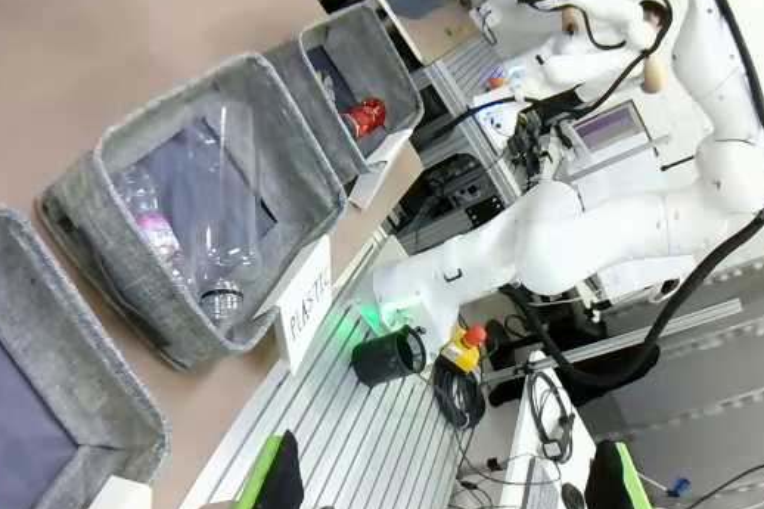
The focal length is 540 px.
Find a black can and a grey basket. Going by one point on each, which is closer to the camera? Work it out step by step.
Black can: pixel (390, 357), depth ≈ 89.4 cm
Grey basket: pixel (86, 214), depth ≈ 36.7 cm
Compare the depths: 36.7 < 89.4
Answer: grey basket
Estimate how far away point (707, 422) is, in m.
3.446
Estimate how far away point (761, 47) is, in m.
2.902
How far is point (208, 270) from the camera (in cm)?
53.0
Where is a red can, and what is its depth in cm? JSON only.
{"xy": [367, 115], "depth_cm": 82.7}
